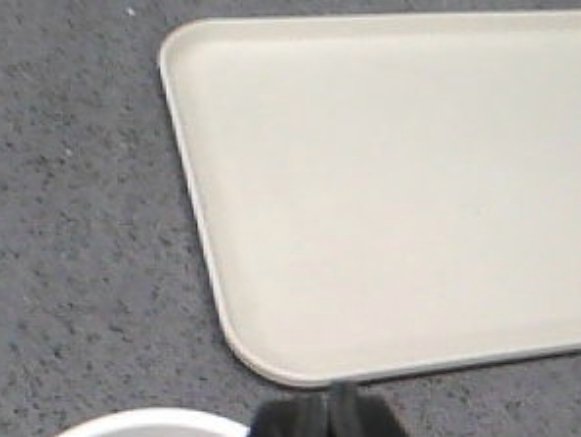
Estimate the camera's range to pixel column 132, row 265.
~15.6 in
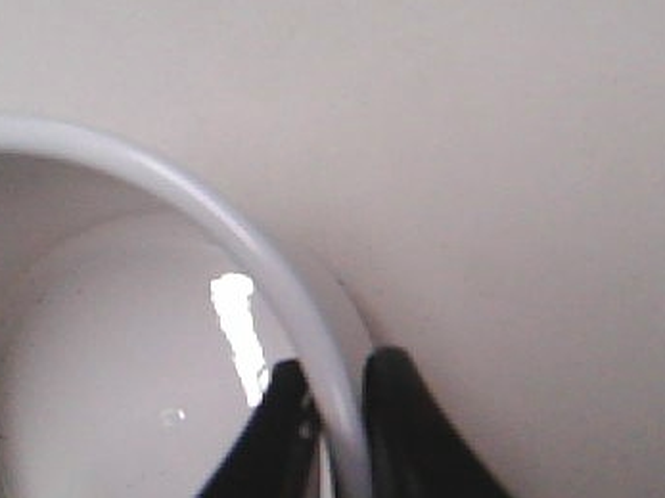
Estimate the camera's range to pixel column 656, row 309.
~8.7 in
